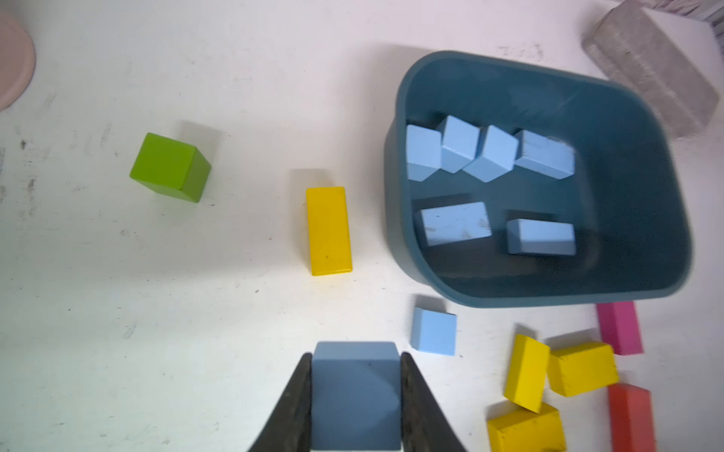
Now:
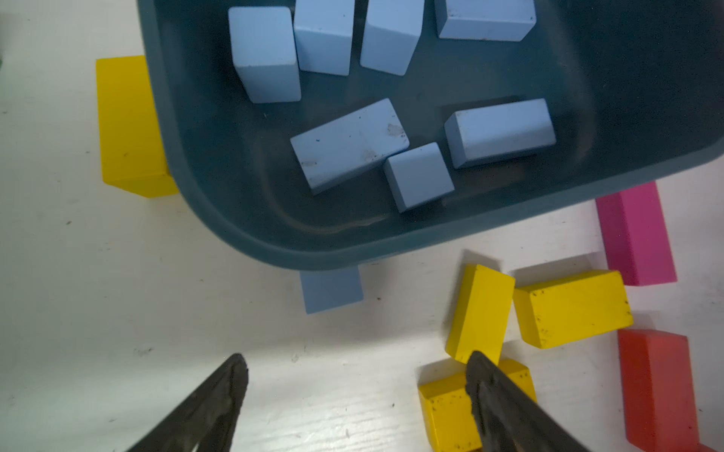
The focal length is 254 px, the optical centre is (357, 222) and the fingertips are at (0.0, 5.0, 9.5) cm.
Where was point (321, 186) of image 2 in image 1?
[434, 246]
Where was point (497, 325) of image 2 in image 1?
[538, 378]
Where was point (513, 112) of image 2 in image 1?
[553, 228]
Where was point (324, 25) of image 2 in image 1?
[459, 149]
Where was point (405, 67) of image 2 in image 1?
[490, 179]
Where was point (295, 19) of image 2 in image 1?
[443, 141]
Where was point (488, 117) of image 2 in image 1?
[538, 227]
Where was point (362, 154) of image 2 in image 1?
[462, 233]
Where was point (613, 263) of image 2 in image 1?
[605, 339]
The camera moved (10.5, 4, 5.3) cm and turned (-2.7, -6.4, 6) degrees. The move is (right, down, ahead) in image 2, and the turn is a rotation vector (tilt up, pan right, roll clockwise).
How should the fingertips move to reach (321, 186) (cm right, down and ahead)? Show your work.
Match in image 1: (434, 246)
Lens distortion: small
With the camera's turn undone = (434, 246) rotated by (2.7, 6.4, -6) degrees = (467, 225)
Parallax in x = 467 - 321 = 146 px
Pixels from centre = 467 - 357 = 110 px
Depth = (focal length * move right - pixels from centre * move ahead) / parallax = (254 * 10.5 - 110 * 5.3) / 146 = (2667 - 583) / 146 = 2084 / 146 = 14.3 cm
Right of the camera = (x - centre x) * depth / focal length = (321 - 357) * 14.3 / 254 = -2.0 cm
Down from the camera = (y - centre y) * depth / focal length = (186 - 222) * 14.3 / 254 = -2.0 cm
Offset = (right, down, depth) - fingertips = (-2.0, -2.0, 14.3) - (0.0, 5.0, 9.5) = (-2.0, -7.0, 4.8) cm
Between the fingers? no
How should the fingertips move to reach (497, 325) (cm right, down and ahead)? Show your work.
Match in image 1: (538, 378)
Lens distortion: small
With the camera's turn undone = (538, 378) rotated by (2.7, 6.4, -6) degrees = (595, 353)
Parallax in x = 595 - 497 = 98 px
Pixels from centre = 595 - 357 = 238 px
Depth = (focal length * move right - pixels from centre * move ahead) / parallax = (254 * 10.5 - 238 * 5.3) / 98 = (2667 - 1261.4) / 98 = 1405.6 / 98 = 14.3 cm
Right of the camera ~ 7.8 cm
Down from the camera ~ 5.5 cm
Offset = (right, down, depth) - fingertips = (7.8, 5.5, 14.3) - (0.0, 5.0, 9.5) = (7.8, 0.5, 4.8) cm
Between the fingers? no
